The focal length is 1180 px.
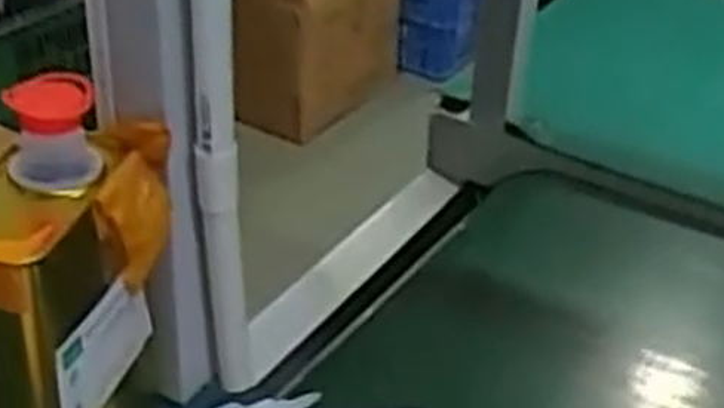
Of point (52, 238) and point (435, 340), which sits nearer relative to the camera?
point (52, 238)

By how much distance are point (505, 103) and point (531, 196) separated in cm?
9.6

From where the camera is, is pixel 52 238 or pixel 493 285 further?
pixel 493 285

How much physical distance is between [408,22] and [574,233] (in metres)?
1.463

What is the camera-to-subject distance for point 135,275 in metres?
0.643

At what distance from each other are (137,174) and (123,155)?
0.012 metres

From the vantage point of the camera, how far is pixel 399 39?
2.409 metres

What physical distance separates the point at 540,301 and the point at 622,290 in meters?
0.066

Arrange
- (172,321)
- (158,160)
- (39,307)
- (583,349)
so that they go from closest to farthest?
(39,307)
(158,160)
(172,321)
(583,349)

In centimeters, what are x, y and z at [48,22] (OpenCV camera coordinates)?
(-48.3, -27.8, 184.9)

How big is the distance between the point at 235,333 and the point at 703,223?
440 millimetres

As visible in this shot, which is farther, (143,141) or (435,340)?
(435,340)

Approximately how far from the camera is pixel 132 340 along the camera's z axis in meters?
0.670

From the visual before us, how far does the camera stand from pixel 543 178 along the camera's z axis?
1.032 metres

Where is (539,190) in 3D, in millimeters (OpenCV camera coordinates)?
(153, -11, 1015)

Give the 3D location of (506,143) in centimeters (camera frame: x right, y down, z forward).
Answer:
(13.1, -5.5, 106.9)

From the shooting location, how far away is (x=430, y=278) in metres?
0.976

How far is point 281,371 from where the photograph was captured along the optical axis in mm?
897

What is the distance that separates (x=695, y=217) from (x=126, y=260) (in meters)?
0.533

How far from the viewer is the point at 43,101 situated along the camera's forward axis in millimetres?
620

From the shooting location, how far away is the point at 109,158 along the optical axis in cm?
62.8

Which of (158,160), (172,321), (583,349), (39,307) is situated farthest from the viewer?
(583,349)

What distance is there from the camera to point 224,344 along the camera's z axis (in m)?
0.745
